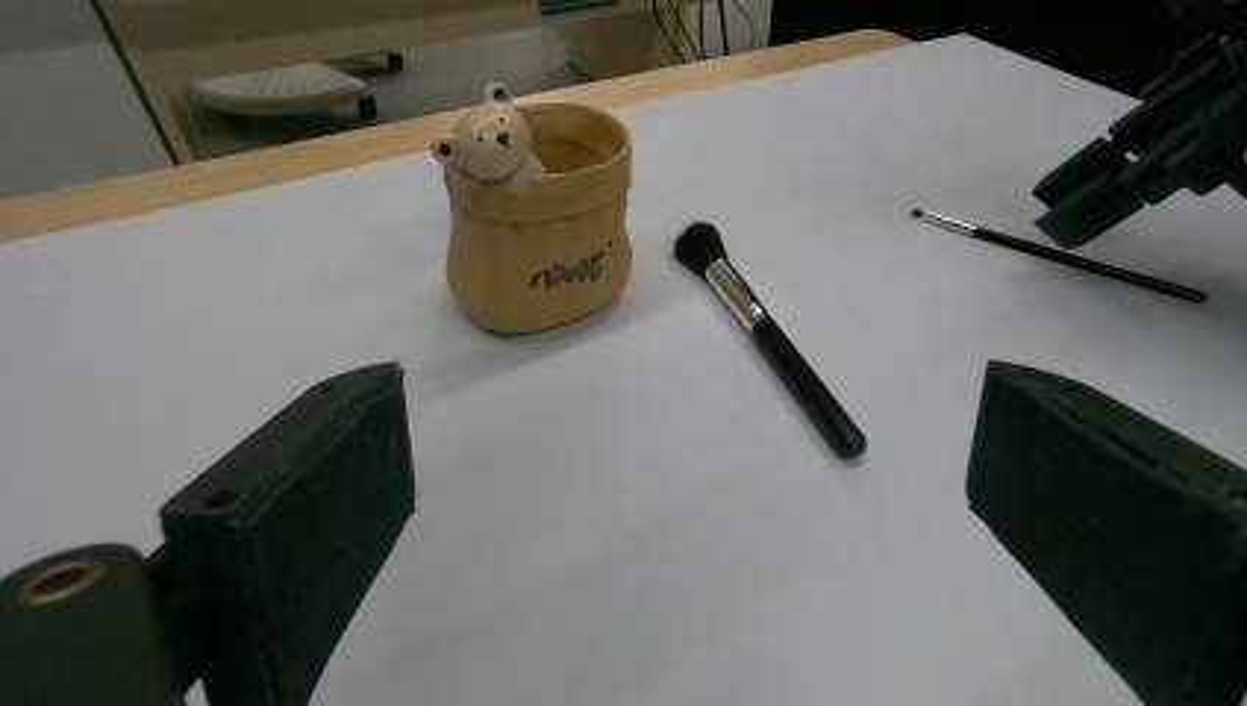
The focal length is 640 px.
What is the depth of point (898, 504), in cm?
23.2
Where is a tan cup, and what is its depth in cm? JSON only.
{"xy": [539, 254], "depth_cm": 25.9}
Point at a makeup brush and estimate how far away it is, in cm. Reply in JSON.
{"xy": [698, 245], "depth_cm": 32.3}
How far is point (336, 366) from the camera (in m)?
0.273
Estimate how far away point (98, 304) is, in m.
0.297
